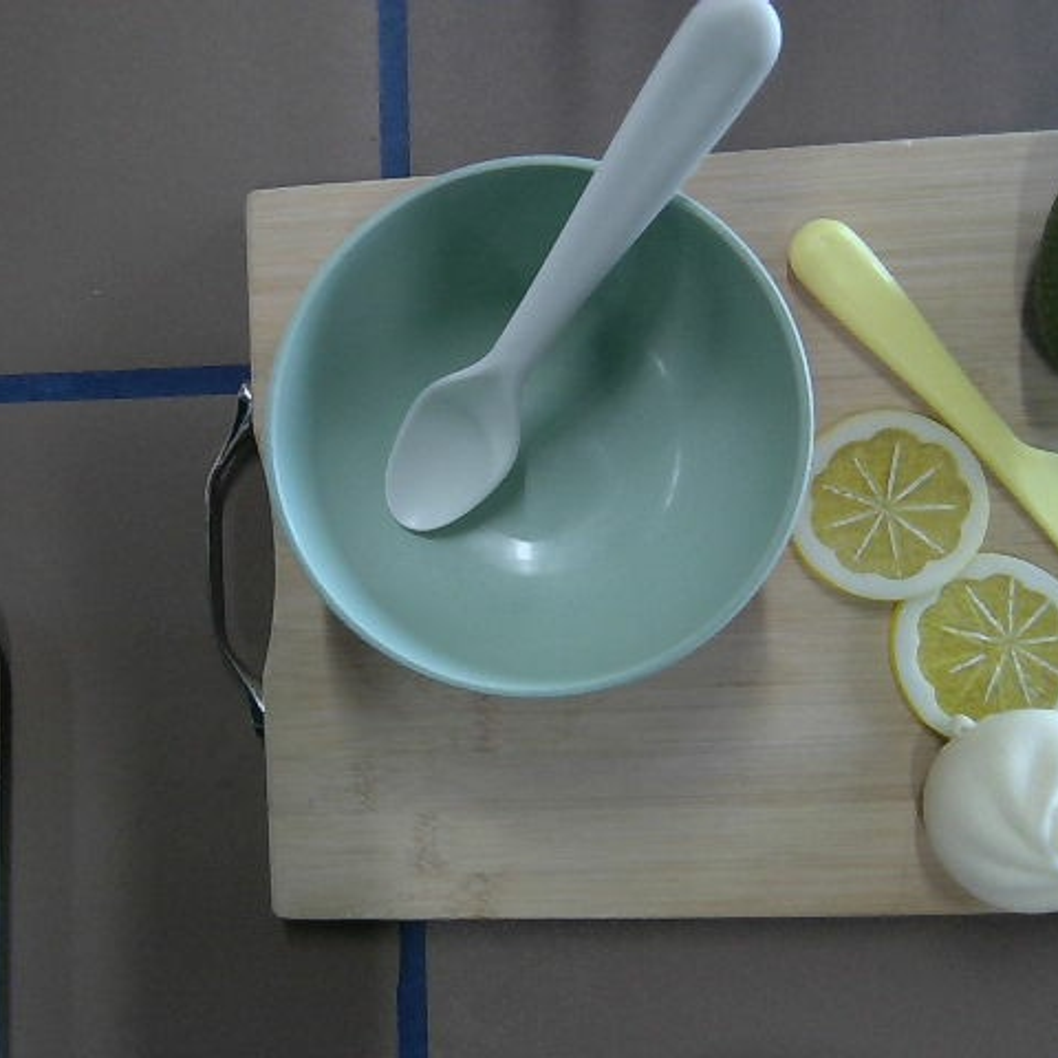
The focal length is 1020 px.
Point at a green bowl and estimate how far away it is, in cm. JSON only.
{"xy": [642, 516], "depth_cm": 29.5}
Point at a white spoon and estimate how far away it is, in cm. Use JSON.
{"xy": [461, 430], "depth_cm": 29.3}
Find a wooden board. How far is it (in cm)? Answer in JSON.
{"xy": [739, 783], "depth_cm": 32.2}
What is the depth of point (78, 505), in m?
0.36
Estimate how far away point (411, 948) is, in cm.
34.1
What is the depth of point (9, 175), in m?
0.36
